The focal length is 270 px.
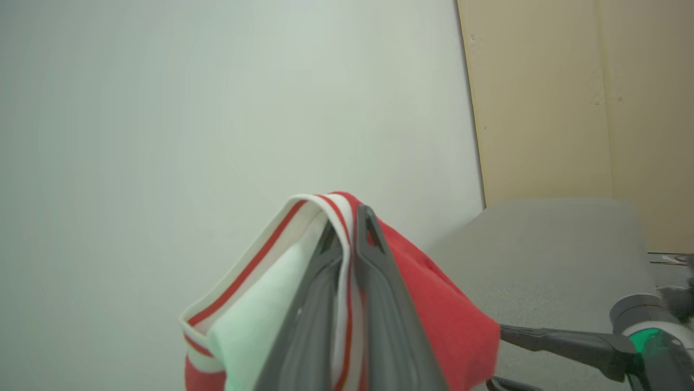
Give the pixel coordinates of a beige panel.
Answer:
(570, 98)

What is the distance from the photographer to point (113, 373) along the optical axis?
35.5cm
